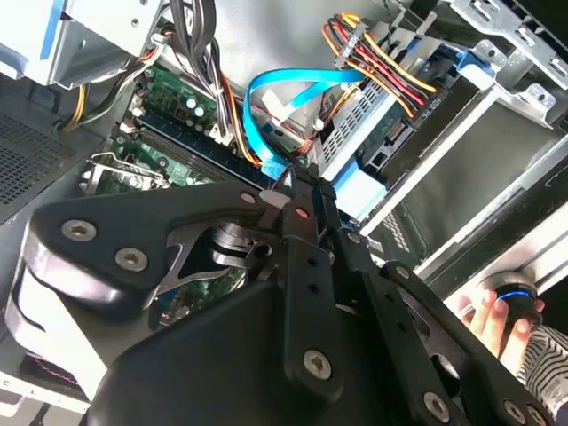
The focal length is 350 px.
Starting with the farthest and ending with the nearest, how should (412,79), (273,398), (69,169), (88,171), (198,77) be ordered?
(88,171) > (69,169) > (198,77) > (412,79) > (273,398)

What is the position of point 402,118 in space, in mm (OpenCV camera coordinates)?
(63, -49, 186)

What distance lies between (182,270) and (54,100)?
1.025ft

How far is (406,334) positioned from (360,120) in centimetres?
14.8

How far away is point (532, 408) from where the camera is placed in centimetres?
8.2

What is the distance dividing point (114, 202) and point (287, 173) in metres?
0.08

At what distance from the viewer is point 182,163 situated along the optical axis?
0.34m

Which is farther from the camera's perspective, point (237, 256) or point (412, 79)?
point (412, 79)

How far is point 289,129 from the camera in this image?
273 mm

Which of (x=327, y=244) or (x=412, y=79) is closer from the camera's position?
(x=327, y=244)

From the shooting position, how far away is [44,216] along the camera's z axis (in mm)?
70

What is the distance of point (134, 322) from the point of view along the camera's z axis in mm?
70

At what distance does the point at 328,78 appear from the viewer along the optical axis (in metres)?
0.21

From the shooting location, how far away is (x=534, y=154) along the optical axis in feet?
0.66

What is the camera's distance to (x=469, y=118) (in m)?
0.18

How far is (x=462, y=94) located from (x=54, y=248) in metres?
0.18

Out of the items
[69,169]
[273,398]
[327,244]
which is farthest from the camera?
[69,169]

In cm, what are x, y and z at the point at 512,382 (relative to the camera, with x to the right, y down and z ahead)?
(5.8, 4.3, 8.8)

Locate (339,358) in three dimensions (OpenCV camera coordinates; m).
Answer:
(0.011, 0.028, 0.067)

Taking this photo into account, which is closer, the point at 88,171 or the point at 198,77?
the point at 198,77

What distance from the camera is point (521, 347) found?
15.61 inches

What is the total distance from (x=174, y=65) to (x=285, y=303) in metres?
0.29

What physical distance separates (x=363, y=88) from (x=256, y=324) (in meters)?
0.20
